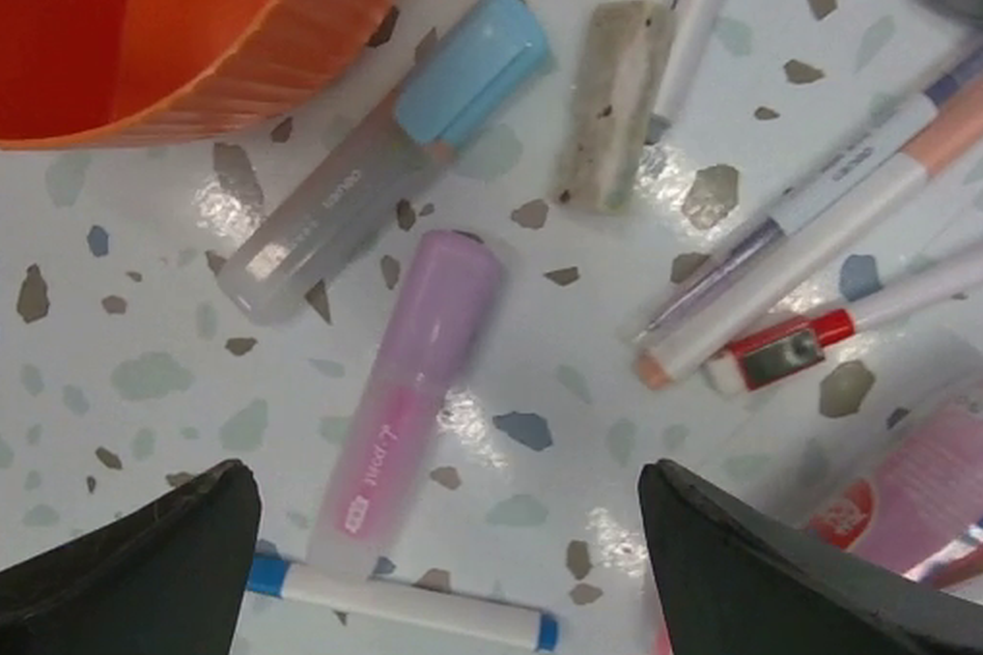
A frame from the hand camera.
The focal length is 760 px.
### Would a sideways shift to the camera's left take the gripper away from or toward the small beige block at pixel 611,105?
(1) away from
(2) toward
(1) away from

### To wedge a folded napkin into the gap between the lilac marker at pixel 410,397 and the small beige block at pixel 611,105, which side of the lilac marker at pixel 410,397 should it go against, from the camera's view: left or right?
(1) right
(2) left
(1) right

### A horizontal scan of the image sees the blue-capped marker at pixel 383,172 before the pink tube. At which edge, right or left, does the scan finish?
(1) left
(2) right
(2) right

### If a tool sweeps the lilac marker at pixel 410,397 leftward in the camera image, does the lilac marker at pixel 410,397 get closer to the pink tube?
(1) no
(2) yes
(1) no

